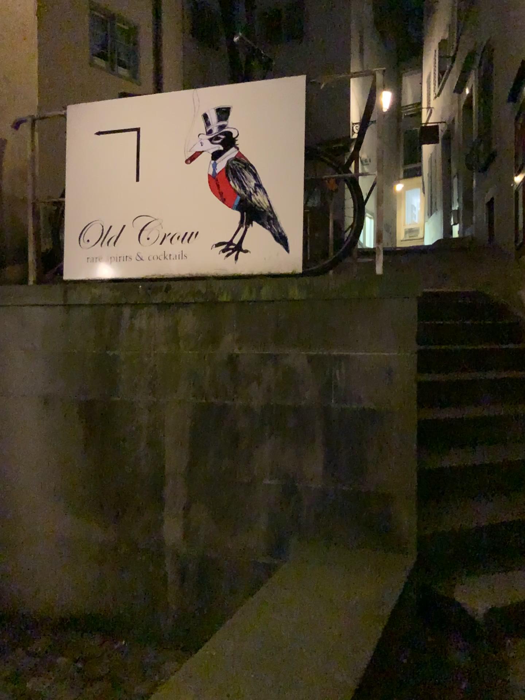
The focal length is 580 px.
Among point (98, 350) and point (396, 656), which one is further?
point (98, 350)

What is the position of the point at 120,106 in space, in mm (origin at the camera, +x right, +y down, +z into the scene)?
(-708, -1183, 2918)

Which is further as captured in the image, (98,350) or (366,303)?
(98,350)

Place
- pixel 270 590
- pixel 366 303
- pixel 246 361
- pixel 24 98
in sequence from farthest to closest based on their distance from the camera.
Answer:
pixel 24 98 > pixel 246 361 > pixel 366 303 > pixel 270 590

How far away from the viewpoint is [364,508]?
8.23 feet

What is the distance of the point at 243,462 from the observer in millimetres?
2674

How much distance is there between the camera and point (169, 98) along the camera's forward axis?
2852 mm

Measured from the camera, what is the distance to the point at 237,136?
2730mm

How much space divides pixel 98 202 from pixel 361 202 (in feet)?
4.29

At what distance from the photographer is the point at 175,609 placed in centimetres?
279

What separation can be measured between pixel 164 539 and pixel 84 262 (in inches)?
55.9

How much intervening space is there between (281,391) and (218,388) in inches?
11.9

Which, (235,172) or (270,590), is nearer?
(270,590)

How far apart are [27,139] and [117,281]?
42.2 inches

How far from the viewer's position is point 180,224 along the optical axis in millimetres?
2799

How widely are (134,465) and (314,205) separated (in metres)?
1.53

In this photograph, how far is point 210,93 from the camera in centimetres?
279

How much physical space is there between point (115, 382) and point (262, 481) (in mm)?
867

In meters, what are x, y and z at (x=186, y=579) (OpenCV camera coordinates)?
(-0.36, 1.13, 2.78)

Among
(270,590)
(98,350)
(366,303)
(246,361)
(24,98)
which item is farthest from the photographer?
(24,98)

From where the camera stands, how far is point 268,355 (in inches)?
103

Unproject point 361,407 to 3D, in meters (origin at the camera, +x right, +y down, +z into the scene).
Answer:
(0.43, 0.28, 2.51)

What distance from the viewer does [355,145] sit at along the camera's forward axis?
3275 millimetres
